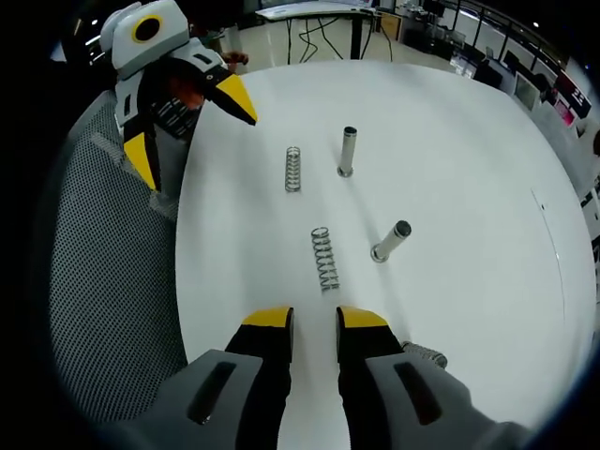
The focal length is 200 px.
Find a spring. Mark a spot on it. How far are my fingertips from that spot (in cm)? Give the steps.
Where the fingertips would meet: pixel (313, 314), depth ≈ 12.5 cm
Spring: pixel (320, 234), depth ≈ 17.7 cm
Ahead = object depth - fingertip depth = 17.7 - 12.5 = 5.2 cm
Right of the fingertips ≈ 0.7 cm
Down from the fingertips ≈ -5.1 cm
Distance = sqrt(ahead^2 + right^2 + down^2) = sqrt(5.2^2 + 0.7^2 + (-5.1)^2) = 7.3 cm
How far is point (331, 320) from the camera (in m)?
0.144
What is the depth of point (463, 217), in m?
0.175
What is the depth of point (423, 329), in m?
0.132
